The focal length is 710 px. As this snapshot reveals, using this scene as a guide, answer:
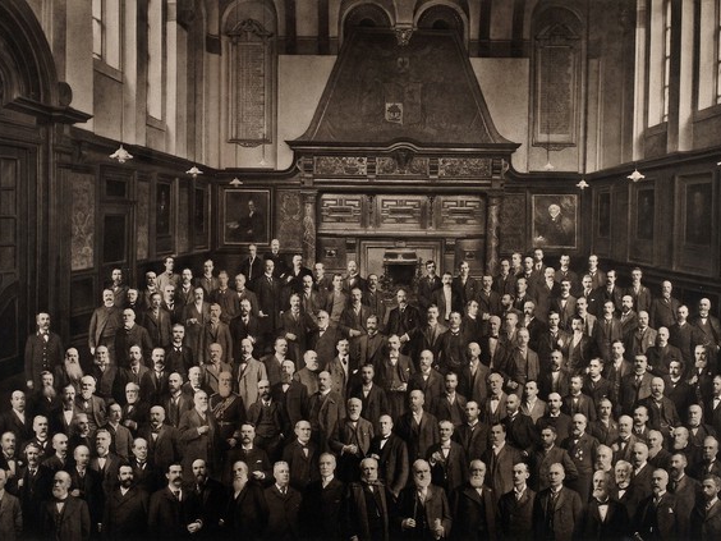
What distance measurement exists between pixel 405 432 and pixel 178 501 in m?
2.48

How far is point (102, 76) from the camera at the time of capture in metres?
9.72

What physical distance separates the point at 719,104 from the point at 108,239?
794cm

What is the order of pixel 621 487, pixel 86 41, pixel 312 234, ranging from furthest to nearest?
pixel 312 234 → pixel 86 41 → pixel 621 487

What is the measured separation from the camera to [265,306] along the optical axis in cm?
1042

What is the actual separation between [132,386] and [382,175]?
4.81 metres

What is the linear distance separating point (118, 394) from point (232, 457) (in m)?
1.59

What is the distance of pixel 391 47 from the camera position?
1045cm

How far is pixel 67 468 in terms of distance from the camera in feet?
24.3

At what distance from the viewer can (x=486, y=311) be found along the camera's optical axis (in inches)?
396

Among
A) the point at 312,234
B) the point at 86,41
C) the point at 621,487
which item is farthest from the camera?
the point at 312,234

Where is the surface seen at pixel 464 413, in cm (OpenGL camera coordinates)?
(117, -160, -797)

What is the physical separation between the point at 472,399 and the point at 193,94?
6041 millimetres

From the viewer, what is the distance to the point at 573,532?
7.27 m

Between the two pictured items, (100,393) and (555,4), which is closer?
(100,393)

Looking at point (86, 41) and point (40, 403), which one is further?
point (86, 41)

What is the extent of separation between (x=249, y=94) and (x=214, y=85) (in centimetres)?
55

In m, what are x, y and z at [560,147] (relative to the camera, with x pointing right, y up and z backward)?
(2.87, 1.76, -10.23)

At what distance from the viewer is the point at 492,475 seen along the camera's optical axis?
757cm

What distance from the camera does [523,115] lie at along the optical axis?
10.5 m

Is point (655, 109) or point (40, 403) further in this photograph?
point (655, 109)

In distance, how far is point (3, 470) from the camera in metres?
7.19

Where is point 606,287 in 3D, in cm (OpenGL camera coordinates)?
(337, -23, -976)
